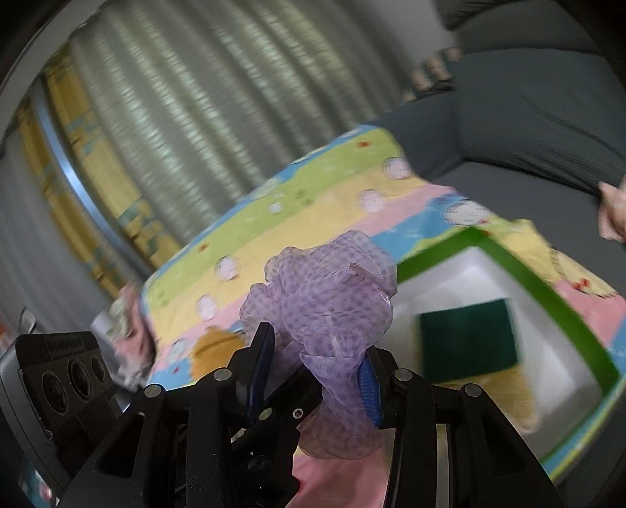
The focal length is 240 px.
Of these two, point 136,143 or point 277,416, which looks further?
point 136,143

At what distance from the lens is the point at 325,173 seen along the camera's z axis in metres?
0.62

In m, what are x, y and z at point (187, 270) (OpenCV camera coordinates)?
(-0.389, 0.012, 0.690)

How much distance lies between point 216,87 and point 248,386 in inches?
46.08

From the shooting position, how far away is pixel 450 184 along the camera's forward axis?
54.8 centimetres

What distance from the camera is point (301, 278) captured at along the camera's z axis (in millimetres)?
118

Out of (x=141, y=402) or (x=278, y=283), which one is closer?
(x=141, y=402)

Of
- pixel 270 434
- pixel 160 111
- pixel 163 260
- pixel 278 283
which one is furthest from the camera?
pixel 163 260

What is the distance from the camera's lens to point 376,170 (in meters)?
0.61

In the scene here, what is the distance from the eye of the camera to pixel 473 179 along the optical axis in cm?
50.2

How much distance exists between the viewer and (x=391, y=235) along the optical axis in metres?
0.48

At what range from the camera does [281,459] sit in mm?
62

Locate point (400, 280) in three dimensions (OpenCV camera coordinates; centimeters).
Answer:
(11.6, 1.7, 29.9)

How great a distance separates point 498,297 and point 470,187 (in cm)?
37.5

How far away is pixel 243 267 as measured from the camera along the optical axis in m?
0.67

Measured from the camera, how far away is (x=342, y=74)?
87.1cm

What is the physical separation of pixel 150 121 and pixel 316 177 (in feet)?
2.83

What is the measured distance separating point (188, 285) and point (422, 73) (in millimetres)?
1152

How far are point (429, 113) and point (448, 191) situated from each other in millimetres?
341

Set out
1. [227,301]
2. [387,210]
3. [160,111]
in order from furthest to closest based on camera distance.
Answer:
1. [160,111]
2. [227,301]
3. [387,210]

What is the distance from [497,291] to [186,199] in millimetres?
1122

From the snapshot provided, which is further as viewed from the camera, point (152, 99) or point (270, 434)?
point (152, 99)

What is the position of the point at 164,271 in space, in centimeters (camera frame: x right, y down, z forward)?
(-51.2, 1.4, 73.7)
